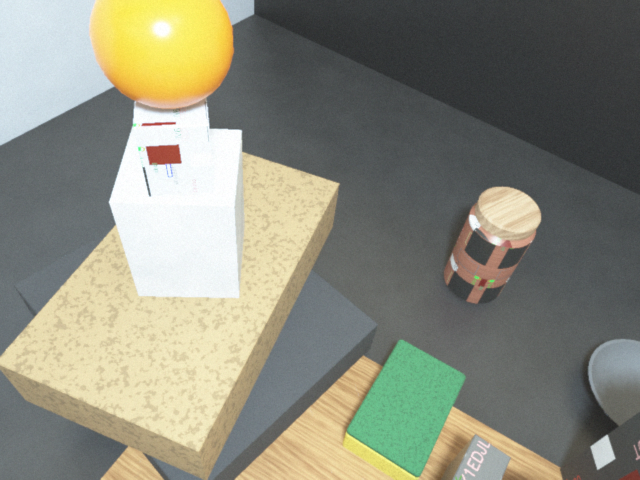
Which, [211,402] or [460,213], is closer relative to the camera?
[211,402]

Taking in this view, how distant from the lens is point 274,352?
433 mm

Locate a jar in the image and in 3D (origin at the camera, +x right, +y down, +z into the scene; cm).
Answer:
[491,244], at (15.3, 0.4, 46.9)

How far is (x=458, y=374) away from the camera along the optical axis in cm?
44.7

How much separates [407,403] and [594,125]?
17.70 inches

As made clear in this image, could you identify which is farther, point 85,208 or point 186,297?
point 85,208

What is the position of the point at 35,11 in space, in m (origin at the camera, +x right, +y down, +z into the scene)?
(-0.316, -0.253, 0.583)

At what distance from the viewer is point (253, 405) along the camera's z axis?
0.40m

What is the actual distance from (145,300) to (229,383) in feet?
0.30

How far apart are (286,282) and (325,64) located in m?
0.50

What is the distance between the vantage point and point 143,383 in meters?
0.34

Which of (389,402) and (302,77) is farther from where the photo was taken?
(302,77)

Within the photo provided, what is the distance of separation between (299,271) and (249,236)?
0.05 m

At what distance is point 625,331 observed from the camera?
21.07 inches

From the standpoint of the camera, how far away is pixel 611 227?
0.63m

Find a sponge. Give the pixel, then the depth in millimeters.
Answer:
[404, 412], 421 millimeters

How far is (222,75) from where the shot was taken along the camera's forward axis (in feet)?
0.89

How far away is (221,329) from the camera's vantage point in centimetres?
37.3

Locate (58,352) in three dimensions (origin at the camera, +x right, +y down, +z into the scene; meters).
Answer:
(-0.175, 0.075, 0.351)
